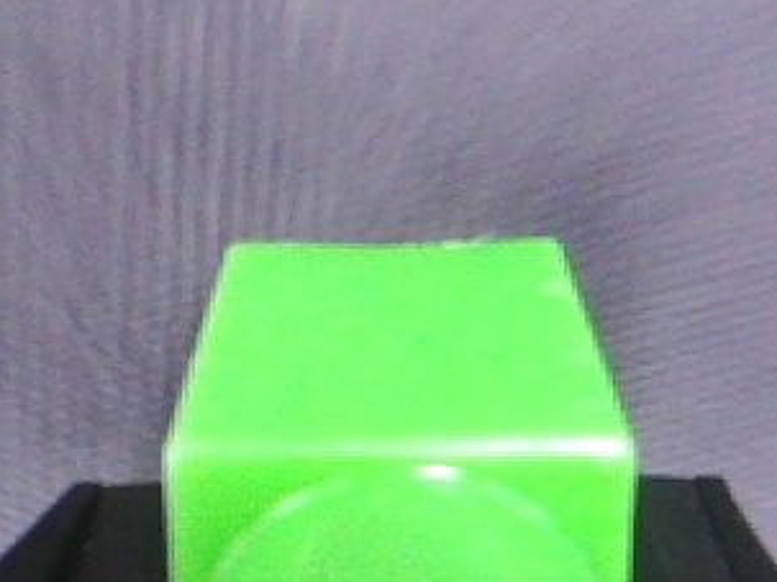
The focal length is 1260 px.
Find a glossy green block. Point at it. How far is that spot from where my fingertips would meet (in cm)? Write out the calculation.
Where the fingertips would meet: at (373, 524), depth ≈ 12.0 cm
Glossy green block: at (401, 447), depth ≈ 8.4 cm
Ahead = object depth - fingertip depth = 8.4 - 12.0 = -3.6 cm
Right of the fingertips ≈ 0.2 cm
Down from the fingertips ≈ -1.4 cm
Distance = √(ahead² + right² + down²) = √((-3.6)² + 0.2² + (-1.4)²) = 3.9 cm
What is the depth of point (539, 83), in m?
0.13
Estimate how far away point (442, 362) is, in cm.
9.6
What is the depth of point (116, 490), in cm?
10.8
